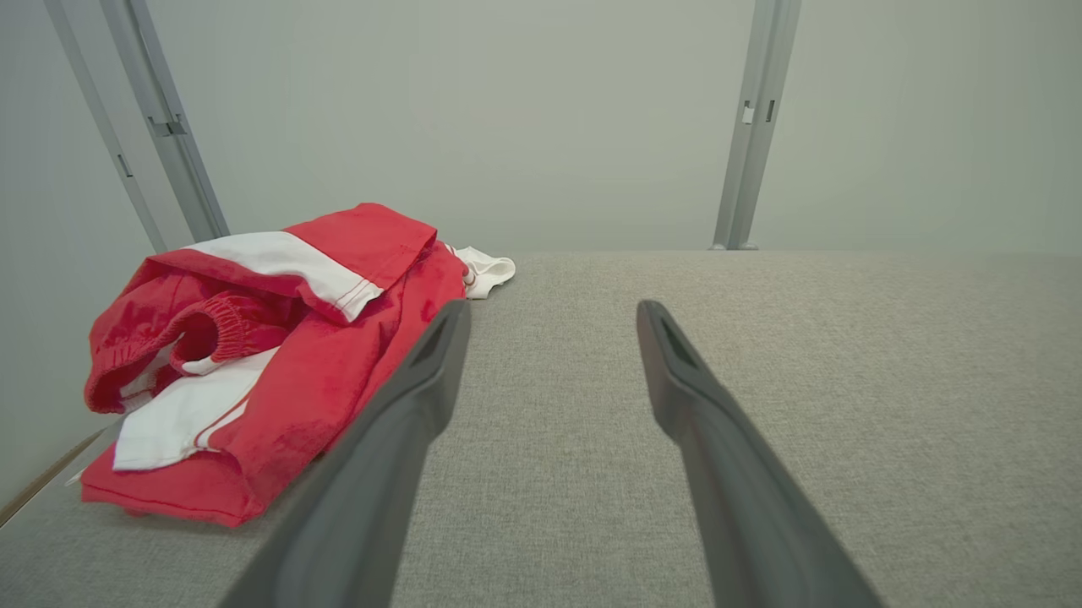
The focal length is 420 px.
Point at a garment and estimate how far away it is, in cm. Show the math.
Location: (287, 313)
Edge pixels: (106, 501), (370, 204)
Size in pixels = √((370 − 106)² + (501 − 204)²) = 397 px
Real size ≈ 28.4 cm
Distance = focal length × real size ÷ size in pixels = 420 × 28.4 ÷ 397 = 30.0 cm
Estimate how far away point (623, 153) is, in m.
0.740
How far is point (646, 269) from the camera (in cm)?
43.3
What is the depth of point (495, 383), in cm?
28.7
